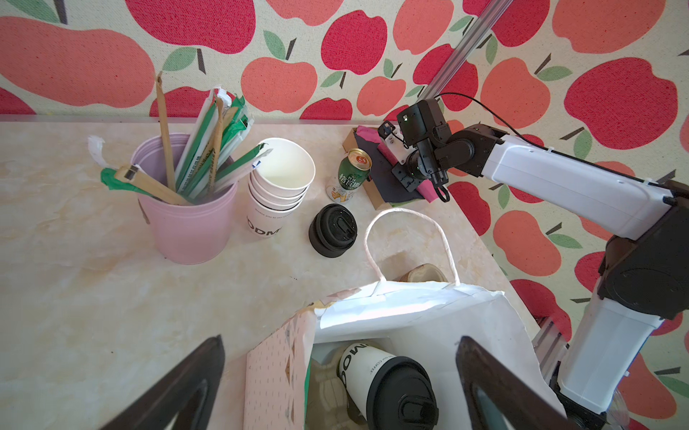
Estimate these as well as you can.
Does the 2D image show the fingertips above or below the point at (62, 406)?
Above.

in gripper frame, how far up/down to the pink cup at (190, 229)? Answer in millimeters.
Down 64 mm.

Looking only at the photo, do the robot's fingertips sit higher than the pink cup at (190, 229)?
No.

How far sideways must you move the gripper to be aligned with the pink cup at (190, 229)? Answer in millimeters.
Left 178 mm.

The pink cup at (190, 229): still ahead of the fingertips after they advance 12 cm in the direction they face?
Yes.

